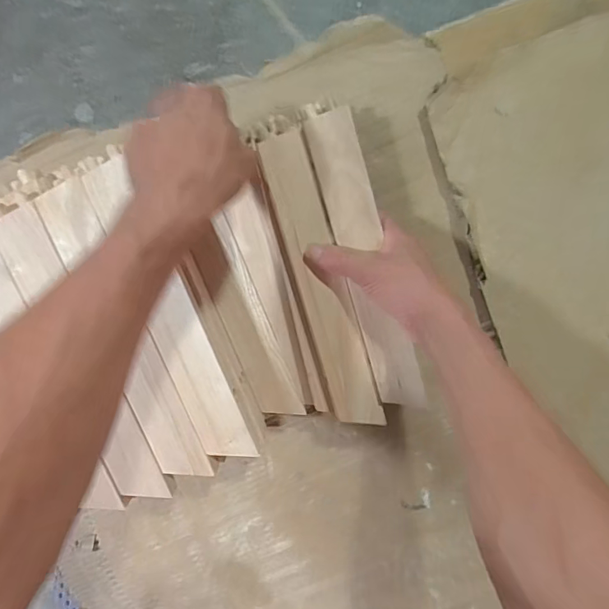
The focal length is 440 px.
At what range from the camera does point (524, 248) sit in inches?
18.61

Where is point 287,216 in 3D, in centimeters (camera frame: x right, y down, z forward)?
(-1.5, -8.1, 40.5)

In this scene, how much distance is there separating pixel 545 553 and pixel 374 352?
0.211m

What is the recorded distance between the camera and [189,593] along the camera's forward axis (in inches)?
20.65

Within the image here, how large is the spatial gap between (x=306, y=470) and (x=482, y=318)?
0.265 meters

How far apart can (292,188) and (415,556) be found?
446mm

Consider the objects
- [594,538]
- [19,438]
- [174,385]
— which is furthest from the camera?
[174,385]

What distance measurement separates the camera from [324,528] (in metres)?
0.524

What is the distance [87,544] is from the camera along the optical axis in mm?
516

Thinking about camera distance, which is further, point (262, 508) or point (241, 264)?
point (262, 508)

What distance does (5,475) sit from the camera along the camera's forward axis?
0.180 metres

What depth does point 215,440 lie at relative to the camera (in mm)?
410

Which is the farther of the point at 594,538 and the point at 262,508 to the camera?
the point at 262,508

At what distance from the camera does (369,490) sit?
0.519 meters

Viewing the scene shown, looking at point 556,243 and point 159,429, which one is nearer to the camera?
point 159,429

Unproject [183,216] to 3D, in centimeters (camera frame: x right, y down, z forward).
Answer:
(-7.2, -5.3, 26.3)

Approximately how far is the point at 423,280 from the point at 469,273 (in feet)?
0.476

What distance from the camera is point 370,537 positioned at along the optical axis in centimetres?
52.5

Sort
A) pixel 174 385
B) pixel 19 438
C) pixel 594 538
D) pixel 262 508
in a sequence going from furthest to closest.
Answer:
1. pixel 262 508
2. pixel 174 385
3. pixel 594 538
4. pixel 19 438

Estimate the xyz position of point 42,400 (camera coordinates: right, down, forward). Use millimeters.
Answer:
(-116, 42, 196)

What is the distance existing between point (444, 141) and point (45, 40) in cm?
50.9

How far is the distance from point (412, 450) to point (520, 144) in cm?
35.1

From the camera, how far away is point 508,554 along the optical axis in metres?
0.260
